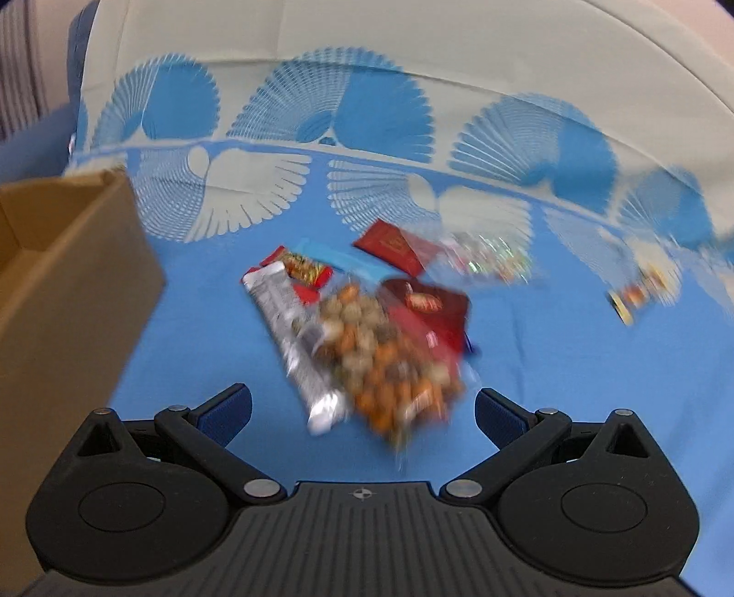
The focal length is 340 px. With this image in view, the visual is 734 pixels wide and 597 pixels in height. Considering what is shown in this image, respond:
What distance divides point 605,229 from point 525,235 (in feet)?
0.558

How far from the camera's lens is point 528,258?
37.3 cm

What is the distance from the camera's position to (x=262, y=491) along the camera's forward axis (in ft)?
0.183

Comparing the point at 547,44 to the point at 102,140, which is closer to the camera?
the point at 547,44

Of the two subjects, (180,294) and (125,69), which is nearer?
(180,294)

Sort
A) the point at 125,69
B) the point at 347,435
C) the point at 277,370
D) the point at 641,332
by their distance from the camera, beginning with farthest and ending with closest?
1. the point at 125,69
2. the point at 641,332
3. the point at 277,370
4. the point at 347,435

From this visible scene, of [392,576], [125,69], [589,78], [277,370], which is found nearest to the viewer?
[392,576]

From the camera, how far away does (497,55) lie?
13.59 inches

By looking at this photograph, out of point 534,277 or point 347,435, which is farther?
point 534,277

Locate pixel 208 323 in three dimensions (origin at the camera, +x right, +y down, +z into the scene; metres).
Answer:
(-0.141, 0.013, 0.288)

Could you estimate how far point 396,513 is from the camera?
0.165 ft

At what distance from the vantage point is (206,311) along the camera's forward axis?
29.6cm

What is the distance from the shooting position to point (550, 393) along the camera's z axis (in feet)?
0.838

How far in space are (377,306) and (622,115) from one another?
485mm

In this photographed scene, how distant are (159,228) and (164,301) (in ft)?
0.432

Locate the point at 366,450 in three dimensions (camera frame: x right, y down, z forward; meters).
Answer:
(0.002, 0.098, 0.223)

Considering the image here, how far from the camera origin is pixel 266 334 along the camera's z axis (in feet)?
0.932

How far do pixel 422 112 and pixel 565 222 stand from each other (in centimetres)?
25.2

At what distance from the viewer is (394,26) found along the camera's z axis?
34.4cm

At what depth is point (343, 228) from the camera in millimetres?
385

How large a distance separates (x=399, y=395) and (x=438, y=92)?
1.260ft

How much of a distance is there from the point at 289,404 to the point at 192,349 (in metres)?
0.101

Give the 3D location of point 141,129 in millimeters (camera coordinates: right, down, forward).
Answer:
(-346, -278, 400)
